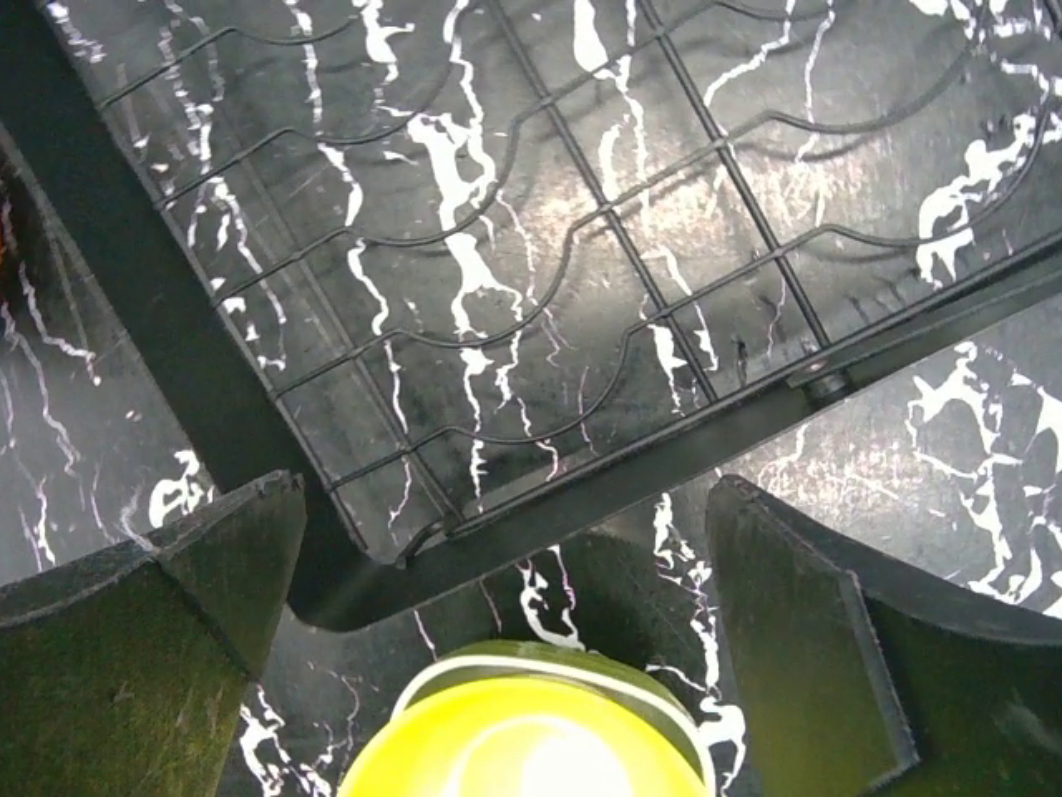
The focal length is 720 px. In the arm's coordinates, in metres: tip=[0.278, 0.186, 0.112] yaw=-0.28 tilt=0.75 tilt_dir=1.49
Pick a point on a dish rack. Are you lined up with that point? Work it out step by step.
Dish rack: at (508, 244)
Spot straight below the gripper: (565, 415)
Error right in the picture ≈ -0.019 m
Error up in the picture ≈ 0.057 m
Picture right, in the arm's axes = (cos(yaw), sin(yaw)) = (cos(-0.28), sin(-0.28)) = (0.961, -0.276)
Picture up, in the arm's axes = (-sin(yaw), cos(yaw)) = (0.276, 0.961)
Move = error right · picture right + error up · picture up = -0.019 · (0.961, -0.276) + 0.057 · (0.276, 0.961) = (-0.003, 0.060) m
New position = tip + move = (0.278, 0.186) + (-0.003, 0.060) = (0.275, 0.246) m
Length of the move = √((-0.003)² + 0.060²) = 0.060 m
Lined up (within 0.02 m)? 0.060 ≥ 0.02, so no
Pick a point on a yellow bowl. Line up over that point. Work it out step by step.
Yellow bowl: at (518, 734)
Spot straight below the gripper: (565, 415)
Error right in the picture ≈ -0.012 m
Error up in the picture ≈ -0.101 m
Picture right, in the arm's axes = (cos(yaw), sin(yaw)) = (cos(-0.28), sin(-0.28)) = (0.961, -0.276)
Picture up, in the arm's axes = (-sin(yaw), cos(yaw)) = (0.276, 0.961)
Move = error right · picture right + error up · picture up = -0.012 · (0.961, -0.276) + (-0.101) · (0.276, 0.961) = (-0.039, -0.094) m
New position = tip + move = (0.278, 0.186) + (-0.039, -0.094) = (0.239, 0.092) m
Length of the move = √((-0.039)² + (-0.094)²) = 0.102 m
Lined up to begin with (within 0.02 m)? 0.102 ≥ 0.02, so no
